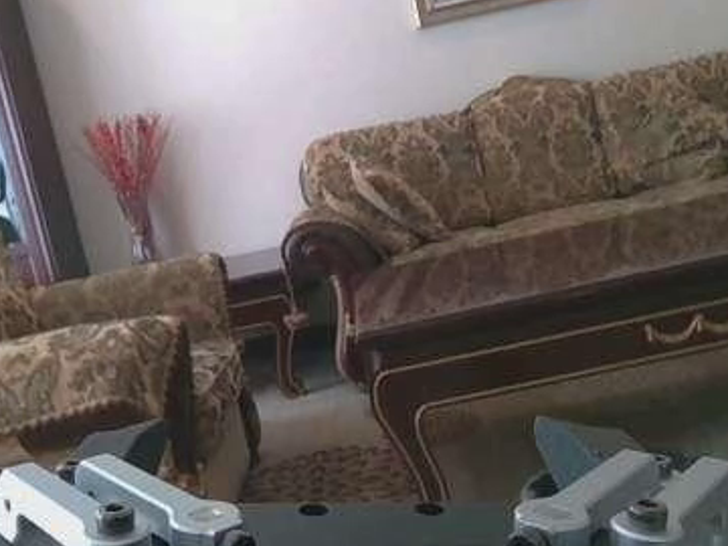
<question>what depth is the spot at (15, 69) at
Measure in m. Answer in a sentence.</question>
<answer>The distance between the lens and the spot at (15, 69) is 3.34m.</answer>
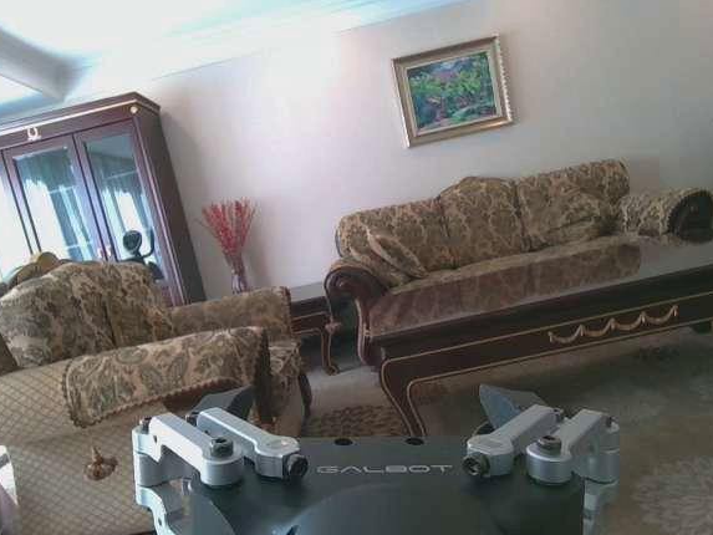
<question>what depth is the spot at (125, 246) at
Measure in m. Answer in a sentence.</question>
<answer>The distance between the lens and the spot at (125, 246) is 3.42m.</answer>
